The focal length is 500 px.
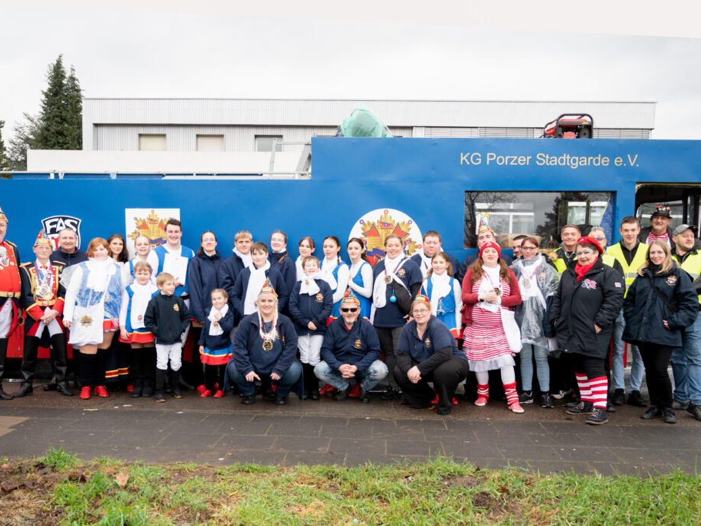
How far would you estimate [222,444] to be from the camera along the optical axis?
415 cm

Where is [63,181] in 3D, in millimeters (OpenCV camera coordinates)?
(-3657, -1039, 6272)

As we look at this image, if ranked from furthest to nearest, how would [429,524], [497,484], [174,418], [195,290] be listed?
1. [195,290]
2. [174,418]
3. [497,484]
4. [429,524]

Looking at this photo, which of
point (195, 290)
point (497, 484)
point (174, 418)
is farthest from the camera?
point (195, 290)

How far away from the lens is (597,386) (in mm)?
5002

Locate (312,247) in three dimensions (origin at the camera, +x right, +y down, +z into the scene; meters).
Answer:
(-0.45, -0.18, 5.87)

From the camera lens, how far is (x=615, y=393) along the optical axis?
18.4 feet

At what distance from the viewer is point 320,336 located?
5653 mm

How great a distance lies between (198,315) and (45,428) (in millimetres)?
1833

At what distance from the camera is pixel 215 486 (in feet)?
10.8

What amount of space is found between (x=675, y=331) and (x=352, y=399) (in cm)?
330

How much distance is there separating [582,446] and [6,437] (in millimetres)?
4931

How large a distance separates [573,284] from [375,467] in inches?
110

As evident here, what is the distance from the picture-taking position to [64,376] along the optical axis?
226 inches

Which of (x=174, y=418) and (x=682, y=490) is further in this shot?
(x=174, y=418)

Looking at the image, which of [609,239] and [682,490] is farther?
[609,239]

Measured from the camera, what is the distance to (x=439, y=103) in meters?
26.2

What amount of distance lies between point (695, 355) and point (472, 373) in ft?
7.27

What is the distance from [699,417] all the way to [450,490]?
3306 mm

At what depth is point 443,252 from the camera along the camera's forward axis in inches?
218

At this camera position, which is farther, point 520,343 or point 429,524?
point 520,343

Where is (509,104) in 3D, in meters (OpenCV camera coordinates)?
(8.06, -8.03, 25.60)

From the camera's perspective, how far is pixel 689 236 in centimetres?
529
